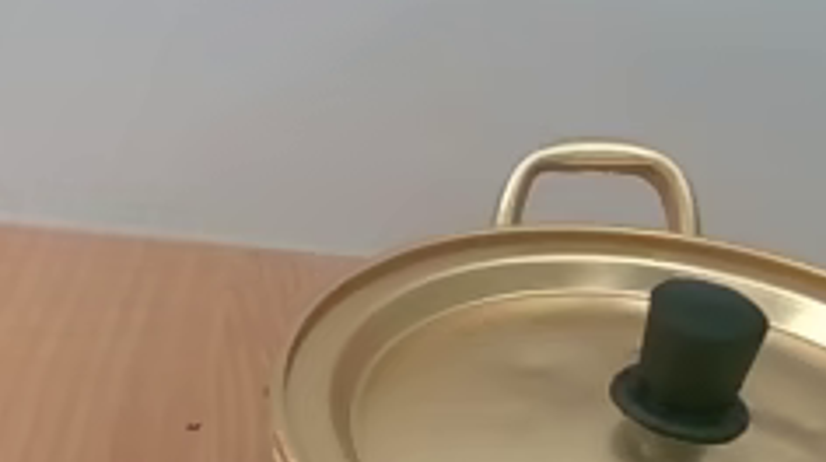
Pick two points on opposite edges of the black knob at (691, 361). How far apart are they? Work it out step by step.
Physical size ~ 3.3 cm
Edges: (669, 439), (713, 284)
Apparent size = sqrt((713 - 669)**2 + (439 - 284)**2) = 161 px
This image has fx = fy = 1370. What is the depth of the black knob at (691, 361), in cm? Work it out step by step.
Depth = focal length * physical size / apparent size = 1370 * 3.3 / 161 = 28.1 cm
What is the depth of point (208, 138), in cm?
47.9
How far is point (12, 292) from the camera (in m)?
0.463
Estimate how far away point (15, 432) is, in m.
0.393
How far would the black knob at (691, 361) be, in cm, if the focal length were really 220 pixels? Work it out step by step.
Depth = focal length * physical size / apparent size = 220 * 3.3 / 161 = 4.5 cm
